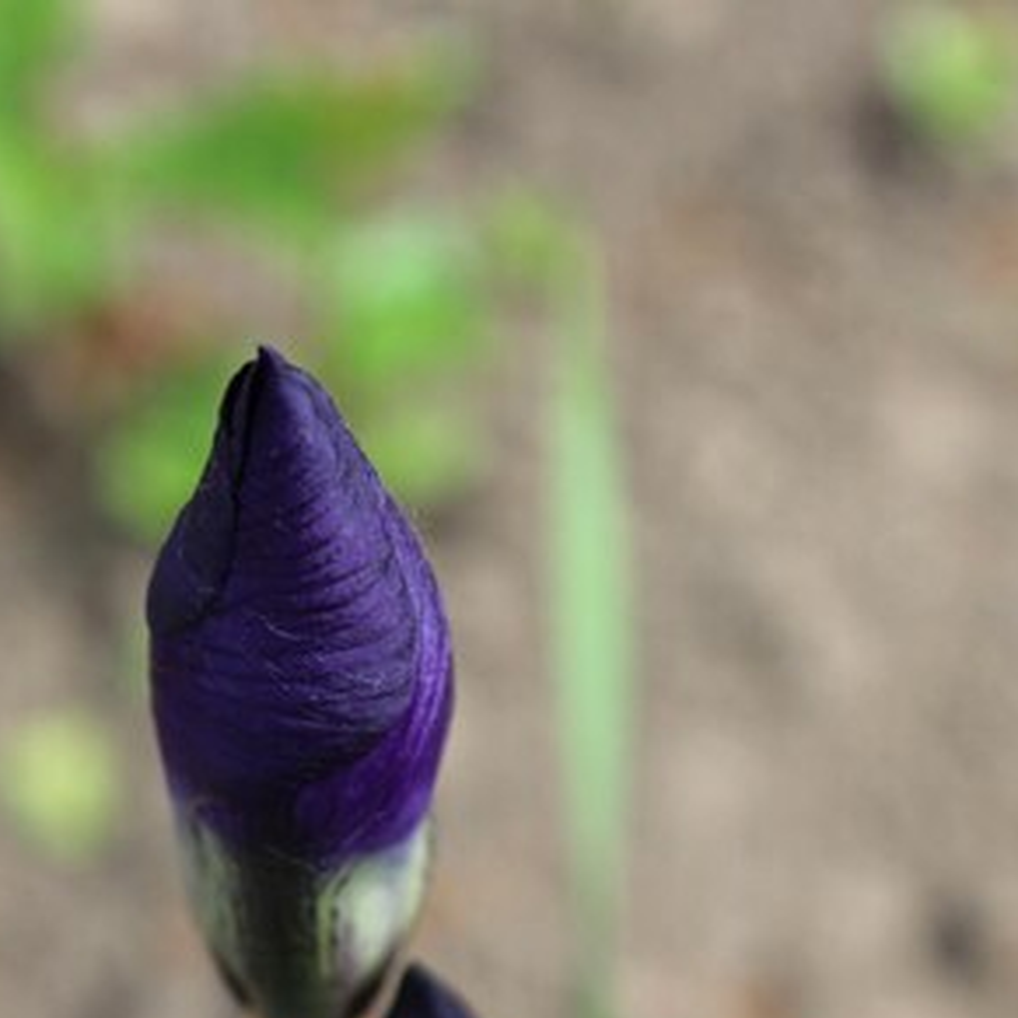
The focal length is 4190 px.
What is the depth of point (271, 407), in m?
0.29
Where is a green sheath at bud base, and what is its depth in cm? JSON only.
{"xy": [302, 925], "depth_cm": 33.6}
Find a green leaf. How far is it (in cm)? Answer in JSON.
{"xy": [592, 788], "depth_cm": 48.1}
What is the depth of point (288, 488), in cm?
29.6
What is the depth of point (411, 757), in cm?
32.0
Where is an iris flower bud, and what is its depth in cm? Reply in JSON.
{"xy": [295, 697], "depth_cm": 30.8}
